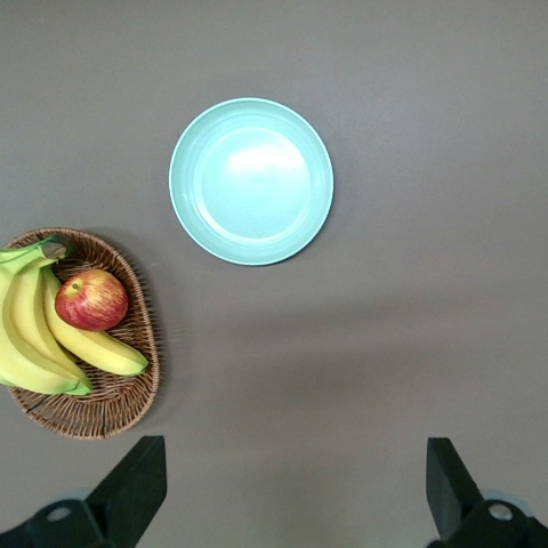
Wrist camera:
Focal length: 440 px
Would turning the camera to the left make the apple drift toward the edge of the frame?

No

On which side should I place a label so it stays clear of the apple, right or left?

Right

